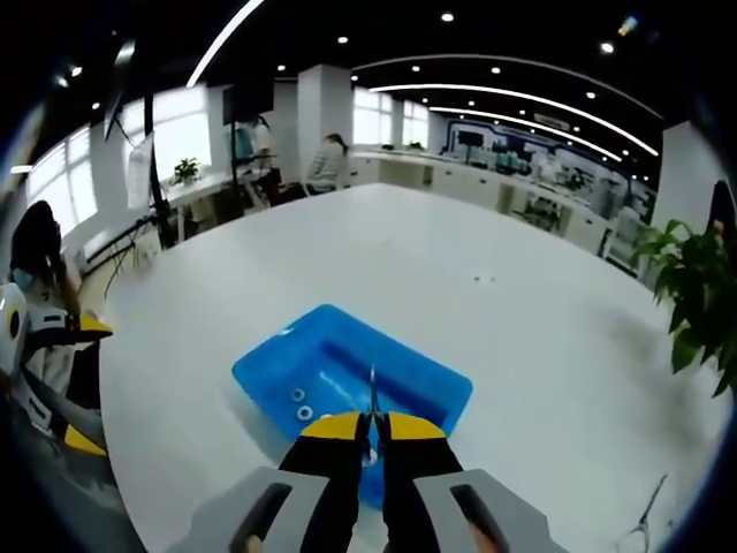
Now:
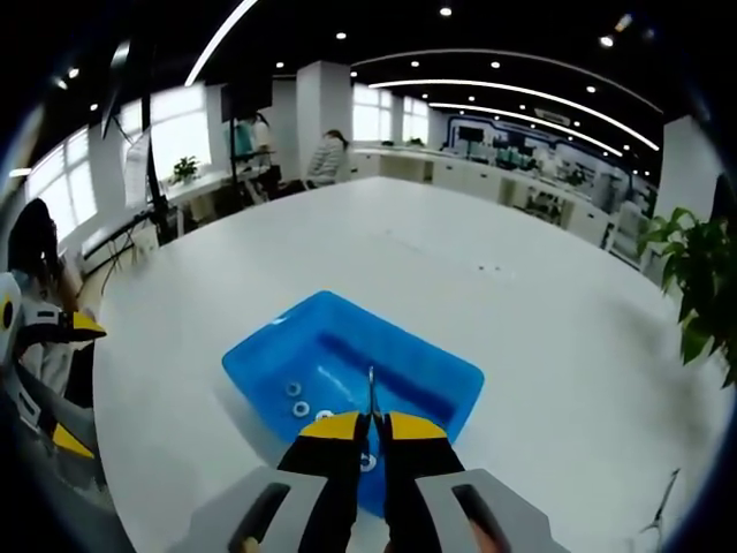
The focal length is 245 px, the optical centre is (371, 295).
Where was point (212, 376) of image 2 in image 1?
[221, 383]
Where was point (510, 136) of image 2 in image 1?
[510, 141]
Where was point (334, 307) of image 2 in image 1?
[336, 319]
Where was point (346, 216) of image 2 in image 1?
[346, 224]
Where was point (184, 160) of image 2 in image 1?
[185, 162]
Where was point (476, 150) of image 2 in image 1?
[475, 154]
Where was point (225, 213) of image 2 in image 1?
[225, 217]
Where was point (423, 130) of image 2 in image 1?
[423, 134]
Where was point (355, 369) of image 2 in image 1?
[356, 376]
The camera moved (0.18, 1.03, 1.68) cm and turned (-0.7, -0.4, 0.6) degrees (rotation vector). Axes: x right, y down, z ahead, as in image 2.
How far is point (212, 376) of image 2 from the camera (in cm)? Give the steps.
In image 1: (221, 383)
Lens distortion: too large to triangulate
Estimated depth ≈ 20.3 cm
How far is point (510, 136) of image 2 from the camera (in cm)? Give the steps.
In image 1: (510, 141)
Lens distortion: too large to triangulate
Estimated depth ≈ 381.2 cm
